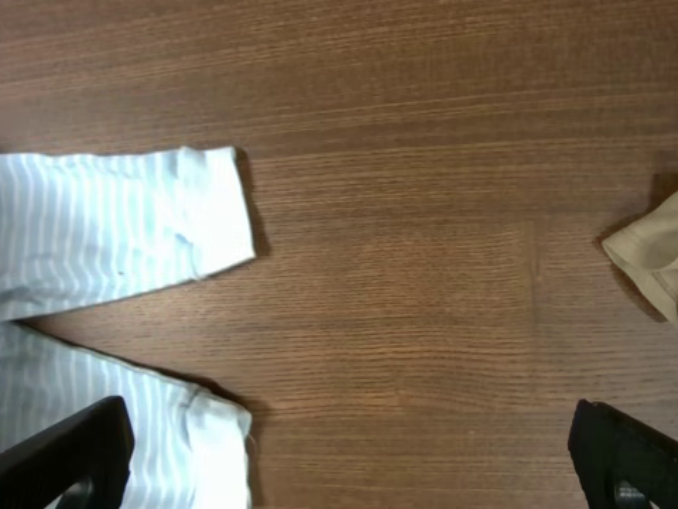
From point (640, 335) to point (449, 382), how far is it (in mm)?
104

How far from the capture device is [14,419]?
29.4 cm

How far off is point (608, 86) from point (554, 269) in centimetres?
10.3

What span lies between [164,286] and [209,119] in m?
0.103

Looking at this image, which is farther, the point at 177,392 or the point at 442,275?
the point at 177,392

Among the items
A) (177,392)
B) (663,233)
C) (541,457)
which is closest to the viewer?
(663,233)

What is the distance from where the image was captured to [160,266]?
0.913 ft

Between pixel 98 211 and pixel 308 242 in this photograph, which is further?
pixel 98 211

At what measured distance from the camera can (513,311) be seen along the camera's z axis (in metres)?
0.245

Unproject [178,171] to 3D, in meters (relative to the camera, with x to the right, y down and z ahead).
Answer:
(-0.094, -0.049, 0.275)

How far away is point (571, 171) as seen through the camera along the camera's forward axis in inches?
9.48

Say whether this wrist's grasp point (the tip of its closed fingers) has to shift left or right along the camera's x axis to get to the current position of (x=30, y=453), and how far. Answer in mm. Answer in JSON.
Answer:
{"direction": "left", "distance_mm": 50}

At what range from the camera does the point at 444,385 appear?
25.1 cm

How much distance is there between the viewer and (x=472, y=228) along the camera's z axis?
249mm

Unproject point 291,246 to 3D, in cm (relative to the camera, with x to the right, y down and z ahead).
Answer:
(-2.7, -0.4, 26.6)

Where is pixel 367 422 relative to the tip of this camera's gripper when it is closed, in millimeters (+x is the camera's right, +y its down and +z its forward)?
(12, 60, 163)

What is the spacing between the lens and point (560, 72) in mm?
242

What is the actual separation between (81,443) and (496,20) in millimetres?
268

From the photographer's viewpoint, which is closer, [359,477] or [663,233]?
[663,233]

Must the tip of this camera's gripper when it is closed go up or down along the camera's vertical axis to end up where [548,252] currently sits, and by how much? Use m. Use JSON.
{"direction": "up", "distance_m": 0.036}

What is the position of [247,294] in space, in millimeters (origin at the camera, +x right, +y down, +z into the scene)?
(-53, 23, 270)

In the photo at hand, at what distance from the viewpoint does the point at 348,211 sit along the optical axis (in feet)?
0.855

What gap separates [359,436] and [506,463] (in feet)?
0.268

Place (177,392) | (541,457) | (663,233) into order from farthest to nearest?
1. (177,392)
2. (541,457)
3. (663,233)

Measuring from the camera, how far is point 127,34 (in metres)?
0.284

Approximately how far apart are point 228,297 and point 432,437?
0.141 m

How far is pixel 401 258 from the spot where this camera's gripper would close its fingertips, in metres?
0.167
